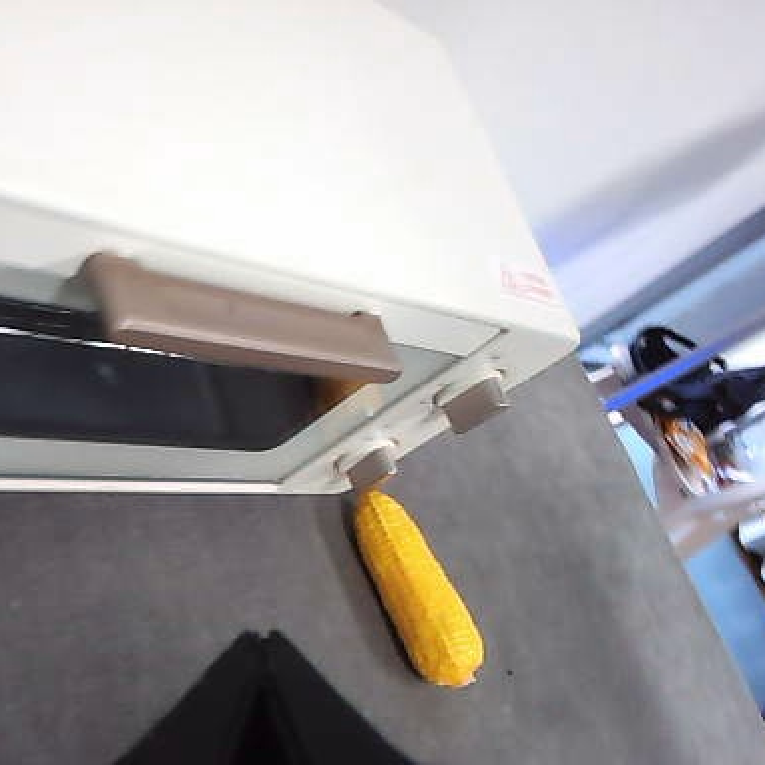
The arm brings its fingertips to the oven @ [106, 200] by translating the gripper 4.5 centimeters to the left, 5.5 centimeters up and 16.7 centimeters forward.
